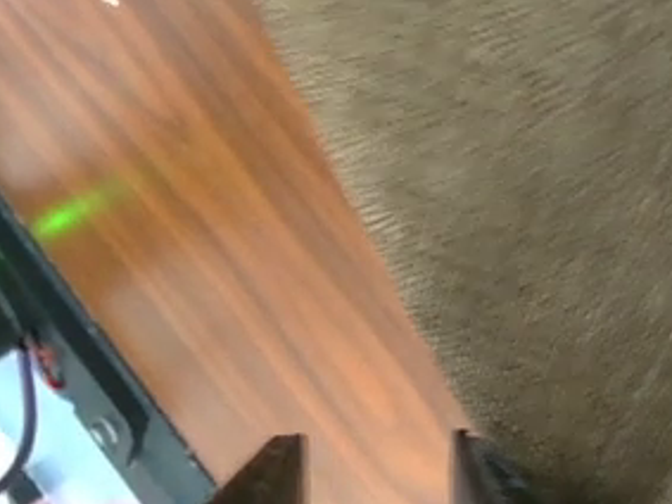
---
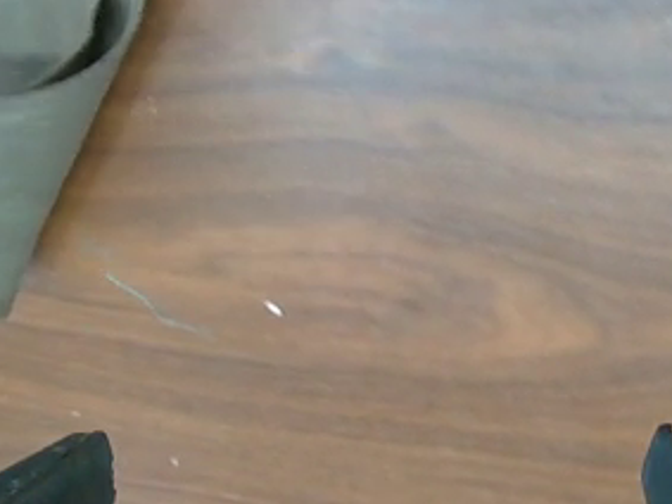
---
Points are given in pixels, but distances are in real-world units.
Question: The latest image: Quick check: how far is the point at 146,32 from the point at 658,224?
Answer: I'd say 6.3 inches.

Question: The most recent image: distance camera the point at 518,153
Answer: The camera is 10.3 inches from the point at 518,153.

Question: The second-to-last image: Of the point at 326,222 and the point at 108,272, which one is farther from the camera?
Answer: That's the point at 108,272.

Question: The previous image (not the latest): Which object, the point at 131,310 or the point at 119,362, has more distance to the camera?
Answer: The farther one is the point at 119,362.

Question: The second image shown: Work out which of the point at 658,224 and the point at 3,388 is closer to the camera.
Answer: The point at 658,224 sits closer.

